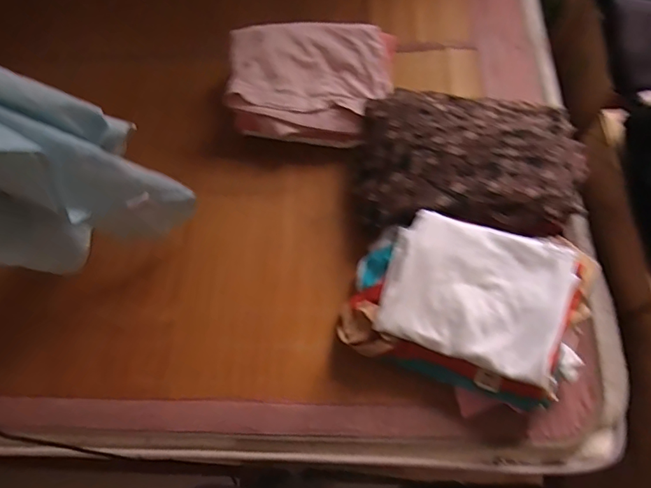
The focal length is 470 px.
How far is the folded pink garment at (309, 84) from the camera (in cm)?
84.4
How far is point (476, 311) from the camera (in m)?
0.611
